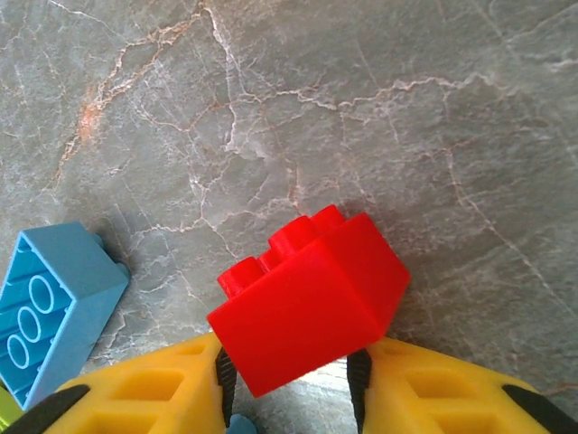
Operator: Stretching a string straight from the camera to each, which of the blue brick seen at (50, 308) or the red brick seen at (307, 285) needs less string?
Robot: the red brick
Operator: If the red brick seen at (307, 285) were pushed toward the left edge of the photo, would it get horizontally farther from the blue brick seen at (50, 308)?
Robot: no
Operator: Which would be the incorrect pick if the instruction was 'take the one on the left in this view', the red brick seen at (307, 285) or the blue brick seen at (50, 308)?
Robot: the red brick
